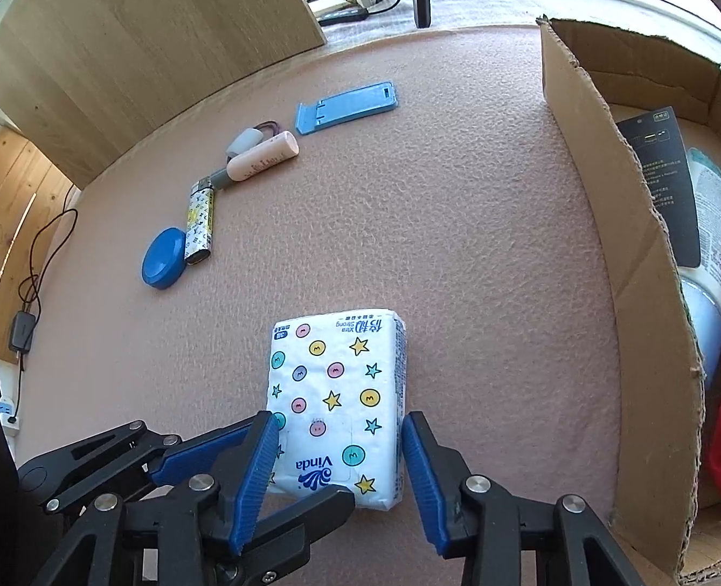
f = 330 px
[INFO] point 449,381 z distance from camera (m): 0.13
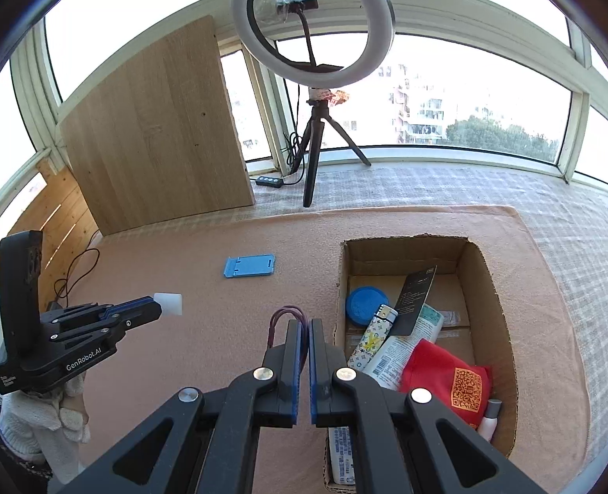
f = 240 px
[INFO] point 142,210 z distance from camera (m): 0.50
